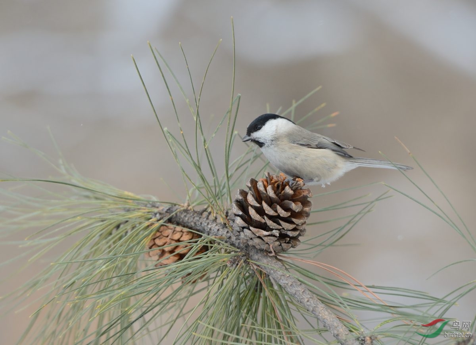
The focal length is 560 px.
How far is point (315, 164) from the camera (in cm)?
41.0
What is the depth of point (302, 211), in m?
0.325
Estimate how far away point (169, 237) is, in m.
0.344
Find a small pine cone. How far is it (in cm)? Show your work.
Pixel: (272, 212)
Endpoints: (240, 234), (308, 189)
Size in pixels = sqrt((308 - 240)^2 + (234 - 189)^2) = 82 px
True size: about 4.7 cm
Distance from the camera = focal length * true size / size in pixels = 560 * 4.7 / 82 = 32.1 cm
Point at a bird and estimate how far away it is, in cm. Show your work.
Pixel: (306, 150)
Endpoints: (246, 132), (411, 168)
Size in pixels = sqrt((411 - 246)^2 + (168 - 132)^2) = 169 px
True size: about 12.5 cm
Distance from the camera = focal length * true size / size in pixels = 560 * 12.5 / 169 = 41.4 cm
